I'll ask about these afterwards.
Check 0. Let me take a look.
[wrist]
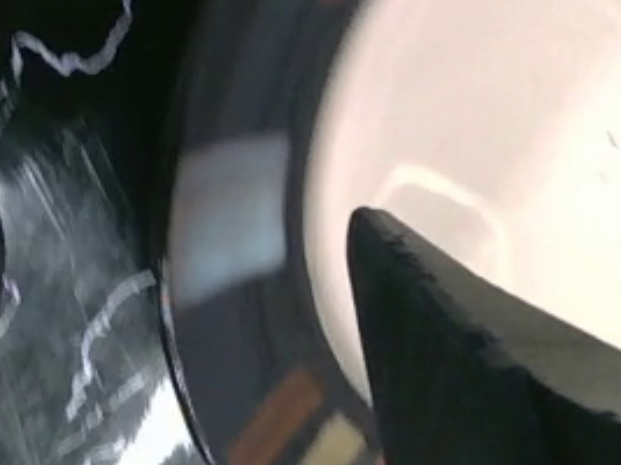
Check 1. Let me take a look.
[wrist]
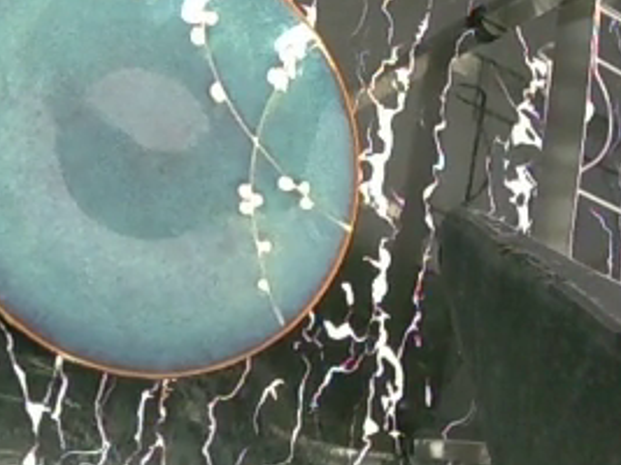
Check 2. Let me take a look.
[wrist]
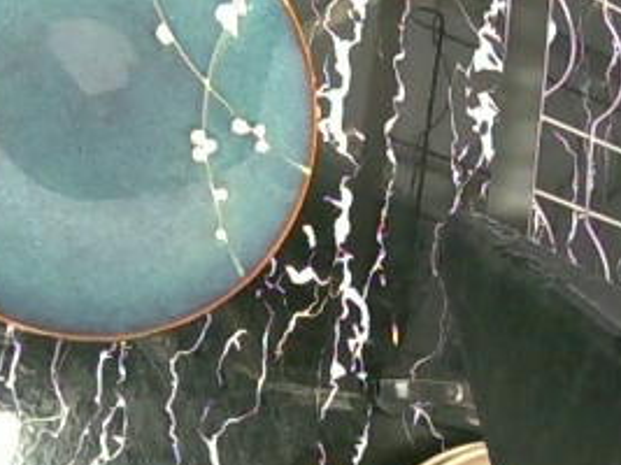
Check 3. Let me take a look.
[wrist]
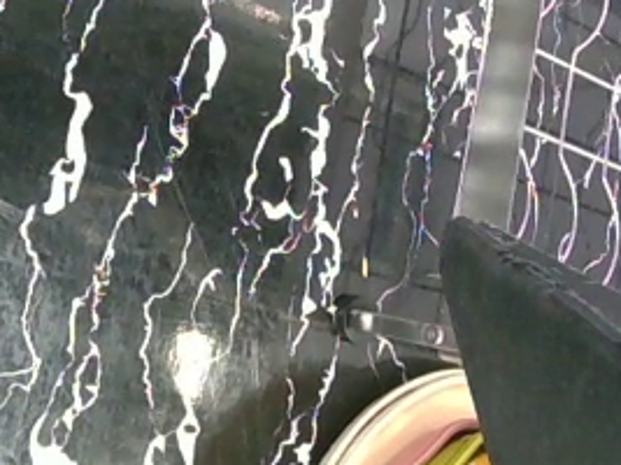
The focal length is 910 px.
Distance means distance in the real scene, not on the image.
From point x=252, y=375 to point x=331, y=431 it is 0.06m.
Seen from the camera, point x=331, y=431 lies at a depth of 0.46m.
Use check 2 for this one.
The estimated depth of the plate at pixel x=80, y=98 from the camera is 0.40m.
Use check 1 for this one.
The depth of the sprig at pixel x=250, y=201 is 0.45m.
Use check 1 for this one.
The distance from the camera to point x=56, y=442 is 0.40m.
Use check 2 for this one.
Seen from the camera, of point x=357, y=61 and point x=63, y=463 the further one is point x=357, y=61.
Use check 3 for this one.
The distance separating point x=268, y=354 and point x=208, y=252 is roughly 0.06m.
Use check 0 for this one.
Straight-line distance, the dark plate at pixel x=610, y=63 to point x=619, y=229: 0.04m.
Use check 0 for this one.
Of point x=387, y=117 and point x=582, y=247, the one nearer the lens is point x=387, y=117.
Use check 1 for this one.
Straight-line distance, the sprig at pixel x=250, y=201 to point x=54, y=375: 0.13m.
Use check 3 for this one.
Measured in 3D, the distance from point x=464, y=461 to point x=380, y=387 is 0.07m.
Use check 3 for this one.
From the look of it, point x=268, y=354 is 0.44m from the camera.
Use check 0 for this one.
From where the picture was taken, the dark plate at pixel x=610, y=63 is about 0.19m away.
